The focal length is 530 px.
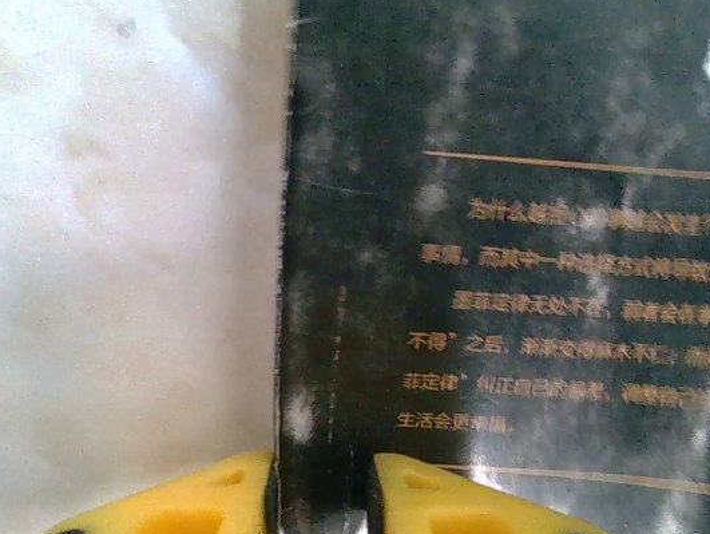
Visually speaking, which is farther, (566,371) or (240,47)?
(566,371)

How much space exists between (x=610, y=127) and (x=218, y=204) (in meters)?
0.07

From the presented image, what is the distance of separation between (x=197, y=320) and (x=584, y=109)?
0.08 m

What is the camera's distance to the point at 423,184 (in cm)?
9.3

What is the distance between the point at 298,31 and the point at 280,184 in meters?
0.02

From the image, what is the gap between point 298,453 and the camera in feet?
0.32

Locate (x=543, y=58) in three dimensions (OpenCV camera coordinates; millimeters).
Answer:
(32, -36, 93)

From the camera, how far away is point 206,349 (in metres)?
0.09

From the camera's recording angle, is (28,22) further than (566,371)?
No

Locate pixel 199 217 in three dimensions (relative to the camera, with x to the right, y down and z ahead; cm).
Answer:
(-2.5, -0.8, 8.4)

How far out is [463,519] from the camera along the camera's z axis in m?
0.07

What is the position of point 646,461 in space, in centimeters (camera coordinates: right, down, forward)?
(5.8, 3.9, 10.7)

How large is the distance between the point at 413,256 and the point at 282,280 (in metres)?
0.02

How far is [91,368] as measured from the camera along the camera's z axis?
0.08m

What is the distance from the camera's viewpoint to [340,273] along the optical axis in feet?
0.30

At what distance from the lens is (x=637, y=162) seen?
0.10m

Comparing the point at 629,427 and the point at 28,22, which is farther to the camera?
the point at 629,427

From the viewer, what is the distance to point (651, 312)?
10.2 centimetres

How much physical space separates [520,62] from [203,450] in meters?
0.09

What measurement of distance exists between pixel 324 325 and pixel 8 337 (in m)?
0.05

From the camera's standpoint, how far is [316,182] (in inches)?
3.54
